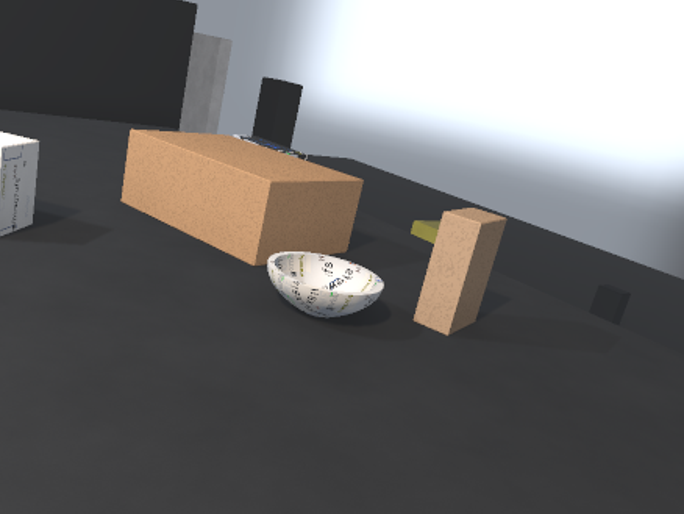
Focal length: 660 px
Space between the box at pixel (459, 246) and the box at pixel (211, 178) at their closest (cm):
12.6 centimetres
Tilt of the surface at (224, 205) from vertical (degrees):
0 degrees
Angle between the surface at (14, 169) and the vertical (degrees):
0 degrees
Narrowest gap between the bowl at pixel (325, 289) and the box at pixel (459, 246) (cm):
3.2 centimetres
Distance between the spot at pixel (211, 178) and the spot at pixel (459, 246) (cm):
21.7 centimetres
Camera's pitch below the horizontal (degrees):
16 degrees
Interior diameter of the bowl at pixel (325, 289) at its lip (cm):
7.4 centimetres
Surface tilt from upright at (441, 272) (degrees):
0 degrees
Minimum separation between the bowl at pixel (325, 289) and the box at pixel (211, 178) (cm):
4.2 centimetres
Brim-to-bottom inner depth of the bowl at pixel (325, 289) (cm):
2.2 centimetres
